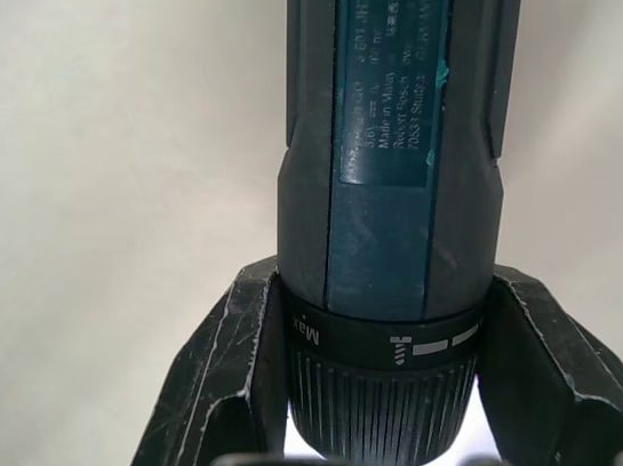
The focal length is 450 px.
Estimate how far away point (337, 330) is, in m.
0.071
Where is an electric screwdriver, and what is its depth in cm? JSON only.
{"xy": [404, 32], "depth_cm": 6.0}
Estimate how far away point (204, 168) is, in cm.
10.9
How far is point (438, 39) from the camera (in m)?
0.061
